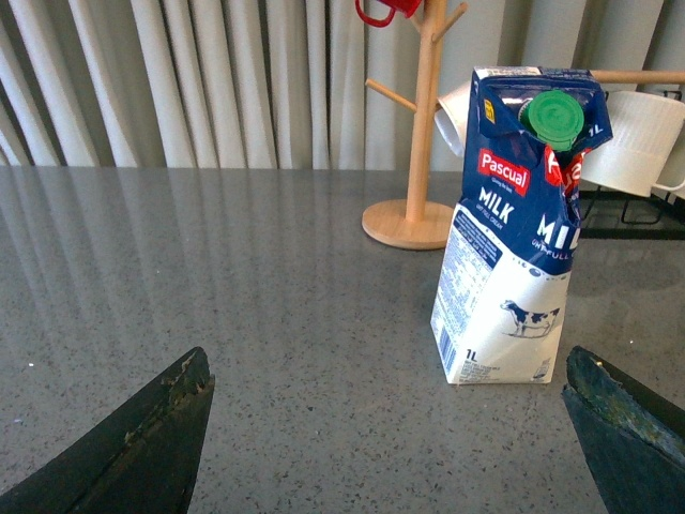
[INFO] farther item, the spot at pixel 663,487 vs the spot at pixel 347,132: the spot at pixel 347,132
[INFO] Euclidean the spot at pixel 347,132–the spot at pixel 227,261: 344 mm
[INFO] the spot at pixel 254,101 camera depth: 665 mm
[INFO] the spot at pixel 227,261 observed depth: 448 mm
